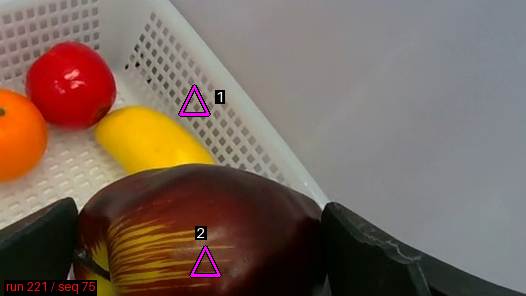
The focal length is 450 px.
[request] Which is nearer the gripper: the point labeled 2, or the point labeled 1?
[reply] the point labeled 2
